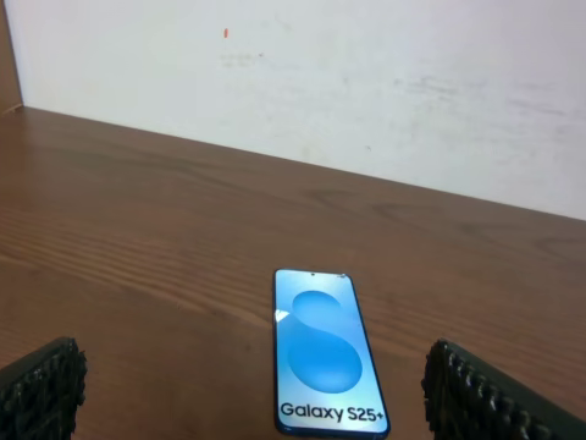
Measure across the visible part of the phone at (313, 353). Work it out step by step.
True size ≈ 7.3 cm
Edge pixels: (275, 354), (370, 353)
Size in the image = sqrt((370 - 275)^2 + (354 - 353)^2) = 95 px
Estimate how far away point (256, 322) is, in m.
0.327
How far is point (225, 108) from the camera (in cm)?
60.2
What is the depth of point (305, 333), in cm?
31.2
